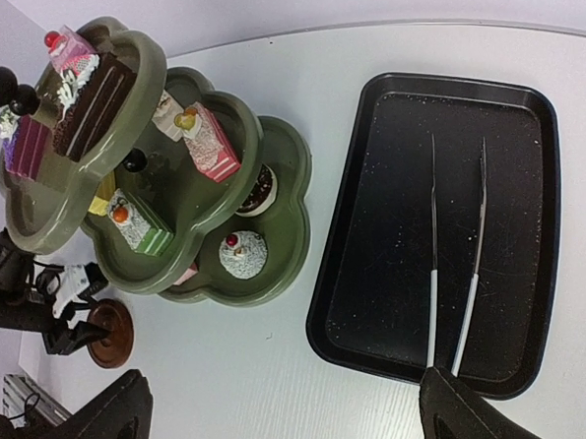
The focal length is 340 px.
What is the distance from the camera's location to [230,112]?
0.975 ft

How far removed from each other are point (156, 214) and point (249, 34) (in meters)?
0.41

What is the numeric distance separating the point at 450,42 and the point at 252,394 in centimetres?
52.2

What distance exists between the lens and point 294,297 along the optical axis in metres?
0.37

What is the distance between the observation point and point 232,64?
1.718 ft

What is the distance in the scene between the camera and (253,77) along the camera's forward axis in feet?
1.63

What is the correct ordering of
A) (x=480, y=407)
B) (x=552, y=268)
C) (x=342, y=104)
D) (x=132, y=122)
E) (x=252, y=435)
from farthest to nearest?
(x=342, y=104), (x=252, y=435), (x=552, y=268), (x=132, y=122), (x=480, y=407)

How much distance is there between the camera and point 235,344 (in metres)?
0.38

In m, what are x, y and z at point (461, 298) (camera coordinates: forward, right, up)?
(0.306, 0.170, -0.080)

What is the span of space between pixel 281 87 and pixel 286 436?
0.46 metres

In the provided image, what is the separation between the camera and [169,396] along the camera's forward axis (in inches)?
15.21

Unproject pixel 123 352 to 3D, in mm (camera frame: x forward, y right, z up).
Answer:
(420, -243, -192)

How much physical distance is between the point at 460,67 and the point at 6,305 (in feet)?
2.12

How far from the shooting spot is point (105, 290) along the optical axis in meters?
0.48

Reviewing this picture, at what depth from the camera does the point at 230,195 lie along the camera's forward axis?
0.27 m

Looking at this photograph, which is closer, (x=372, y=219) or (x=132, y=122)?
(x=132, y=122)

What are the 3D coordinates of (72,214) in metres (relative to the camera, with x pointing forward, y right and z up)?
(0.179, -0.136, 0.003)

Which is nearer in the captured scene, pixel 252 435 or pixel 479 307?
pixel 479 307

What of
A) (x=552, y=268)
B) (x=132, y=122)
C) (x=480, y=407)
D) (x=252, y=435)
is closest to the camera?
(x=480, y=407)

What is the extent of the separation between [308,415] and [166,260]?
222 millimetres

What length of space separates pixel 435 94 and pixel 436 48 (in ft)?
0.28

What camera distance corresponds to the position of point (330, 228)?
0.35 metres

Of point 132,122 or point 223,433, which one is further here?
point 223,433
